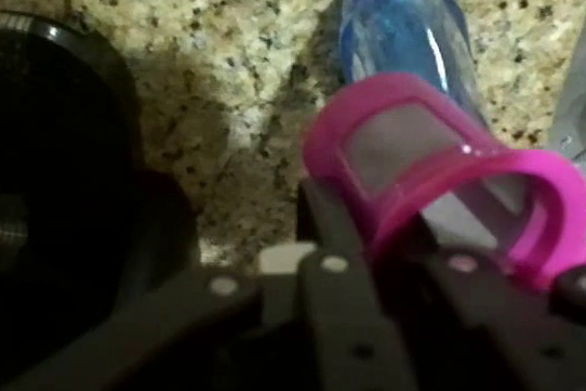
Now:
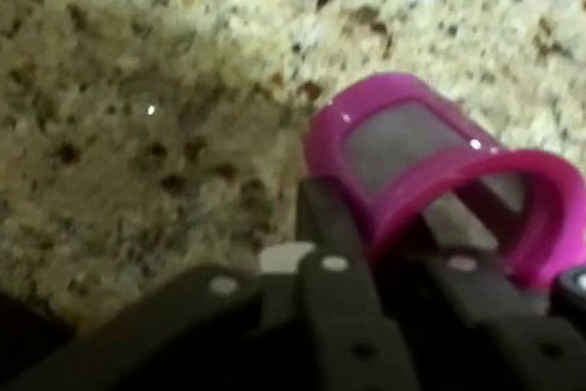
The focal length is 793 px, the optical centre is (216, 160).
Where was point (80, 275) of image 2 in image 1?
out of view
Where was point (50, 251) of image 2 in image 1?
out of view
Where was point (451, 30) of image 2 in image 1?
out of view
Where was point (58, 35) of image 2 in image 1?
out of view
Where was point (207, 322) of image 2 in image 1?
on the gripper
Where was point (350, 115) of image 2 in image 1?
moved
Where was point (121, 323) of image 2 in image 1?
on the gripper
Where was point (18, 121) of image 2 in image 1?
out of view
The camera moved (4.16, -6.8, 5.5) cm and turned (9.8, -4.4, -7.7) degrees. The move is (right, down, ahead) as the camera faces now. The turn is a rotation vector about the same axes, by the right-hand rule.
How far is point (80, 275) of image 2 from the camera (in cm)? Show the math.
Same point in image 1: out of view, so can't triangulate
Depth by eye ≈ 32.5 cm
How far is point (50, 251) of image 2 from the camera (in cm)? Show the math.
Same point in image 1: out of view, so can't triangulate
Depth by eye ≈ 32.2 cm
